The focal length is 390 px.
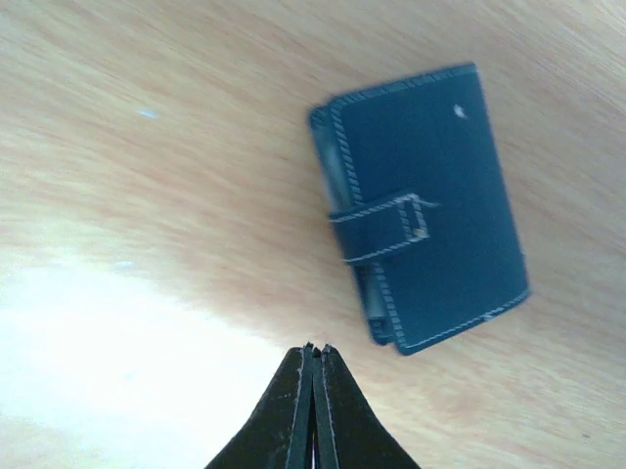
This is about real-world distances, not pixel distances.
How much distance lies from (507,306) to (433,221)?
51mm

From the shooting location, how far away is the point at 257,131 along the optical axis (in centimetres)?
15.9

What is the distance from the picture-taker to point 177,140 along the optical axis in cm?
15.3

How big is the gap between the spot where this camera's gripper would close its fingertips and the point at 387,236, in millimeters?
65

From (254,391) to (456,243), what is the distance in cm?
10.4

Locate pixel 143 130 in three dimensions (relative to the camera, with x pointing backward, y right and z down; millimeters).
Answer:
(-151, -66, -40)

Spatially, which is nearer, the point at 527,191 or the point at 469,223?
the point at 469,223

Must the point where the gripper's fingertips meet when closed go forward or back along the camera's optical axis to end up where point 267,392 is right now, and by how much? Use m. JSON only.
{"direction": "back", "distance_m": 0.026}

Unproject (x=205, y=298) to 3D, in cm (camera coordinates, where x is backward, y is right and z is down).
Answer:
(-15.8, -4.3, 2.7)

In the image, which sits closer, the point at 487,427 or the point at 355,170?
the point at 355,170

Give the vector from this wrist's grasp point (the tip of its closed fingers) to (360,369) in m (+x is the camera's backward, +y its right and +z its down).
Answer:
(-0.076, 0.022, 0.028)

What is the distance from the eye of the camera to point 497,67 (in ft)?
0.581

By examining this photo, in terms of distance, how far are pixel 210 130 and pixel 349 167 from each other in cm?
5.9

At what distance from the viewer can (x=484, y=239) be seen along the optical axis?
0.509 feet

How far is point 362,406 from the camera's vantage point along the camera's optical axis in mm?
63

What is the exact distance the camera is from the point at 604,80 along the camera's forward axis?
0.188 meters

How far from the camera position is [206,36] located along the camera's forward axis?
0.503ft

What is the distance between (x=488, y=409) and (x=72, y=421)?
0.184 m

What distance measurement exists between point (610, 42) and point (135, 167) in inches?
9.07

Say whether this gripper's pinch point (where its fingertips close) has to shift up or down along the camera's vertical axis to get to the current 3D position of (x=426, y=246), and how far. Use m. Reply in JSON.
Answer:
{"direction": "up", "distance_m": 0.028}

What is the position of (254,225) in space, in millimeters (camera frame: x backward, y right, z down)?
(-160, -23, -3)

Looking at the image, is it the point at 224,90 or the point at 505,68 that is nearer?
the point at 224,90

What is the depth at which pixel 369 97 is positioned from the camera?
14.3cm

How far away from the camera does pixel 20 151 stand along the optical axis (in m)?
0.143

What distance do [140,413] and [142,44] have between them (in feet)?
0.485
